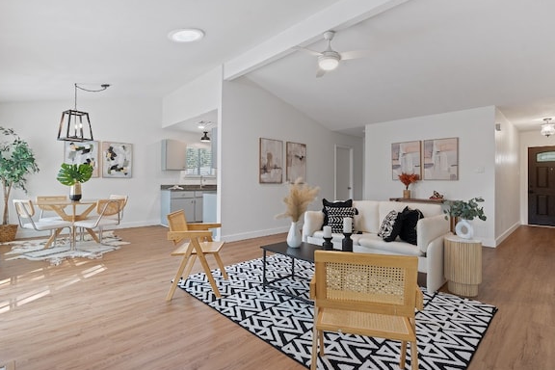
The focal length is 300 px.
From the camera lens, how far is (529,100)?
15.5 ft

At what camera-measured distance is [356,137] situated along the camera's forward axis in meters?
8.24

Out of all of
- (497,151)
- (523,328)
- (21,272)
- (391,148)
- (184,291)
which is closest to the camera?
(523,328)

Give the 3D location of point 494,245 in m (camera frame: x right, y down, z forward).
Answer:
(3.65, 1.01, 5.00)

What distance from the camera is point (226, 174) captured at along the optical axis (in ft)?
17.3

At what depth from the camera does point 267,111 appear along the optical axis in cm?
594

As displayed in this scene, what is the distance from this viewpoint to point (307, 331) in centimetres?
221

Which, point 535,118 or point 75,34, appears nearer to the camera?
point 75,34

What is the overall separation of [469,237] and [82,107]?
6.92 meters

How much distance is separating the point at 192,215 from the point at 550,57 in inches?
270

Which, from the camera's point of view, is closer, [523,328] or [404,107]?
[523,328]

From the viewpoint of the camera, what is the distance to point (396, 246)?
322 cm

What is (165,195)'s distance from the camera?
7080 millimetres

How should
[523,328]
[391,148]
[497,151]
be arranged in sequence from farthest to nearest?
[391,148] → [497,151] → [523,328]

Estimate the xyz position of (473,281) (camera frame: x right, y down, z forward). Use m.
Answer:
(1.84, 0.90, 2.80)

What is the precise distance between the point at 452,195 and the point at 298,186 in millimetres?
3872

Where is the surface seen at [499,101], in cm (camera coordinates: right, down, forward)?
(363, -136, 482)

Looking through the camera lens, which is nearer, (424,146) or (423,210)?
(423,210)

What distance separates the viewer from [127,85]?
5.42m

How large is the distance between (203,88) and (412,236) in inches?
175

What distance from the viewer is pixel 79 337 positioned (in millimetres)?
2176

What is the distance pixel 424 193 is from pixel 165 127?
229 inches

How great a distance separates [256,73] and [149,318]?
4243 mm
